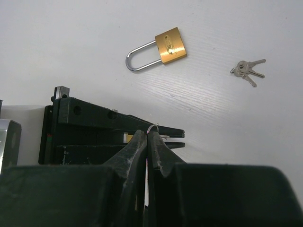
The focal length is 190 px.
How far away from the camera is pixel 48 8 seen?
1.492 feet

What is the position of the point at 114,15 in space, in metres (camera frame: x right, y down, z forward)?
(-0.076, -0.206, 0.392)

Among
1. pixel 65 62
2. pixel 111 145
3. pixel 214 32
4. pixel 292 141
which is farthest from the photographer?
pixel 65 62

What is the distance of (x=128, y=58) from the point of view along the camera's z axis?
364 millimetres

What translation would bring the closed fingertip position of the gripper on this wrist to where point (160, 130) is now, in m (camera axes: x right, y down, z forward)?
(0.012, 0.000, 0.037)

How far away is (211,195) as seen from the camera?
0.030 metres

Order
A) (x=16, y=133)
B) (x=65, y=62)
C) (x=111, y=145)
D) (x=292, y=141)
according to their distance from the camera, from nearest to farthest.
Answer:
(x=16, y=133)
(x=111, y=145)
(x=292, y=141)
(x=65, y=62)

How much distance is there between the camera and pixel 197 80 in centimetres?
32.5

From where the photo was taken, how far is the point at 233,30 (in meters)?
0.315

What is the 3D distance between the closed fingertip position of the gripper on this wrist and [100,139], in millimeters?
50

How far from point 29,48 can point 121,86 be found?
28.4 cm

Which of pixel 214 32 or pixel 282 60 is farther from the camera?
pixel 214 32

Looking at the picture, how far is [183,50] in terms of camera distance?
0.324m

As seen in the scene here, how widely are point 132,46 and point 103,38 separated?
73 millimetres

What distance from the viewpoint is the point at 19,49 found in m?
0.472

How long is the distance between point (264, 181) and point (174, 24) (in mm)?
364

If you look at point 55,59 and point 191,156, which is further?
point 55,59

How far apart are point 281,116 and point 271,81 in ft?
0.183

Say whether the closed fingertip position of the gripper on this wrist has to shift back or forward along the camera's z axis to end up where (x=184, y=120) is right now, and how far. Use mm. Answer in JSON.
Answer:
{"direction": "forward", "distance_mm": 176}

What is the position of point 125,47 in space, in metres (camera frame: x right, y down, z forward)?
(-0.050, -0.131, 0.376)

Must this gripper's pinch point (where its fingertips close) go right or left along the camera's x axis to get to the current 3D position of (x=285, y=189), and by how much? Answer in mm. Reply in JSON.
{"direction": "right", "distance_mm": 26}

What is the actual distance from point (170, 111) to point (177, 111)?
13mm

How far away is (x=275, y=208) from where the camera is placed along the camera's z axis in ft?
0.094

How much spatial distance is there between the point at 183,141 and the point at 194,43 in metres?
0.177

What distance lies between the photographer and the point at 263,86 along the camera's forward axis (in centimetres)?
29.2

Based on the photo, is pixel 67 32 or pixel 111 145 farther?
pixel 67 32

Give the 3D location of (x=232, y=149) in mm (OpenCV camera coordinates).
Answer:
(132, 59, 297)
